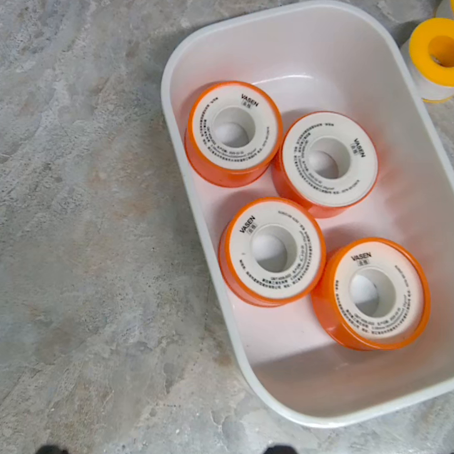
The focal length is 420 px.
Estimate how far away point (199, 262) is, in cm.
31.1
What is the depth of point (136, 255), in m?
0.31
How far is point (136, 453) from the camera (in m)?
0.28
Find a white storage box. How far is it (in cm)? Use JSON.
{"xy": [312, 51], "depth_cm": 32.2}
